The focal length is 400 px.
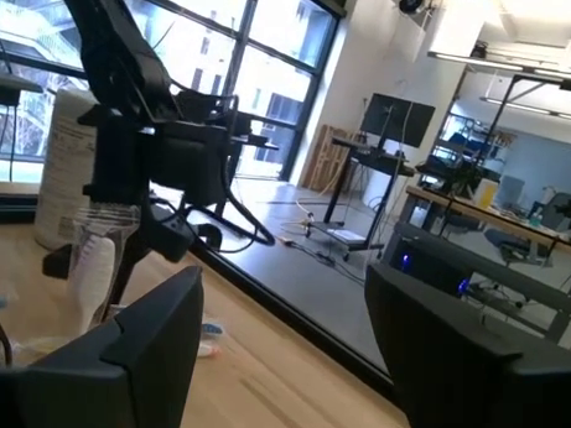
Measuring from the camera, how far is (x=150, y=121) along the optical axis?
34.7 centimetres

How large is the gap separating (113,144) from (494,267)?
2.861 meters

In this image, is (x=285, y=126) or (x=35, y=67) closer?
(x=35, y=67)

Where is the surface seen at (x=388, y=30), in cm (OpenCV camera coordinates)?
(128.0, -231.6, 512.5)

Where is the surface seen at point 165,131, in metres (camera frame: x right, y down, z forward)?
(-0.108, -0.074, 0.353)

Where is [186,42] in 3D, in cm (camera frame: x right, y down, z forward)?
(-94.0, -162.2, 370.3)

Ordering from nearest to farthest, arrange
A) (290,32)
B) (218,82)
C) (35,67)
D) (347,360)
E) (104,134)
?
(104,134) < (347,360) < (35,67) < (218,82) < (290,32)

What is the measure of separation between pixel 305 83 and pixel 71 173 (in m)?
4.777

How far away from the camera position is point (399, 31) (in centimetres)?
521.9

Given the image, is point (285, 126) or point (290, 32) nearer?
point (290, 32)

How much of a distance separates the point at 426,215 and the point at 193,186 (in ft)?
10.295

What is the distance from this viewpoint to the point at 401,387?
3.53 inches

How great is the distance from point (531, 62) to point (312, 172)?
9.610 ft

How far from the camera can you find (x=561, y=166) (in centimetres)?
442.8

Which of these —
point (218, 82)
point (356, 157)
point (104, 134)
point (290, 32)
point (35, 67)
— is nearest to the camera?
point (104, 134)

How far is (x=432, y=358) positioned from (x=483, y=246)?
3464 mm

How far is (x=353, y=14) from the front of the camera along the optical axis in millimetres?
4774

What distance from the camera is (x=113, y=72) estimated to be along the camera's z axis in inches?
13.53

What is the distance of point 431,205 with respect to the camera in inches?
126.73

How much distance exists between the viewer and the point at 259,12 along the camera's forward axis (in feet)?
13.719

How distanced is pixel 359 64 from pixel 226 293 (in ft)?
16.429

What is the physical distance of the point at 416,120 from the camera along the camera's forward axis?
10.860 feet
